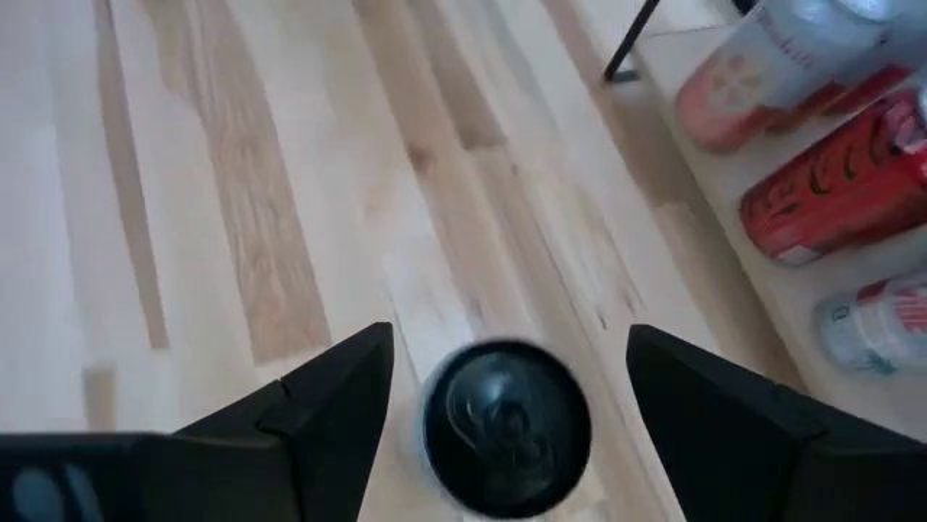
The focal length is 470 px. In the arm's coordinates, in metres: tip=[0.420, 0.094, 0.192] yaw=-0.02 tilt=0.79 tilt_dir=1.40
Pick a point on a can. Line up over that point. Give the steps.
Can: pixel (506, 427)
Spot straight below the gripper: (479, 379)
Gap right in the picture ≈ 0.008 m
Gap up in the picture ≈ -0.015 m
Picture right, in the arm's axes = (cos(yaw), sin(yaw)) = (cos(-0.02), sin(-0.02)) = (1.000, -0.020)
Picture up, in the arm's axes = (-sin(yaw), cos(yaw)) = (0.020, 1.000)
Move = gap right · picture right + gap up · picture up = 0.008 · (1.000, -0.020) + (-0.015) · (0.020, 1.000) = (0.008, -0.015) m
Target = tip + move = (0.420, 0.094) + (0.008, -0.015) = (0.428, 0.079) m
Distance to move = √(0.008² + (-0.015)²) = 0.017 m
Lined up before moving (within 0.02 m)? 0.017 < 0.02, so yes
